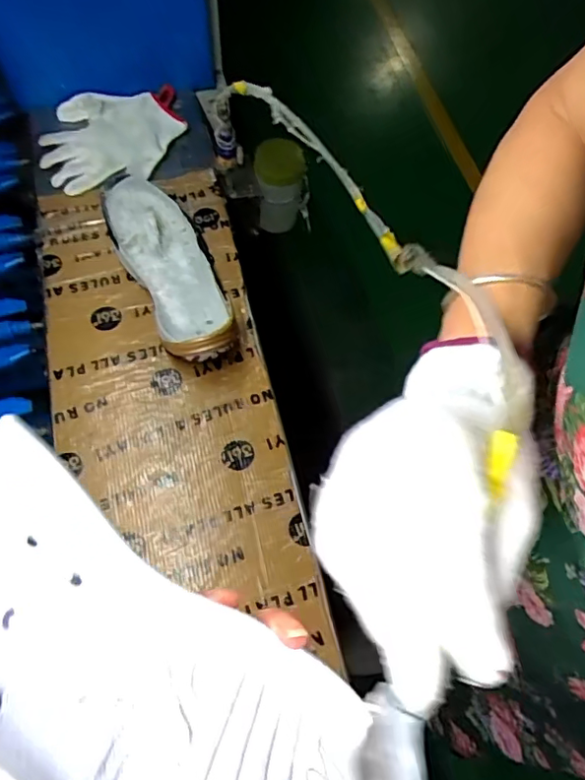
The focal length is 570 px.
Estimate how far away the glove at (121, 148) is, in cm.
77.9
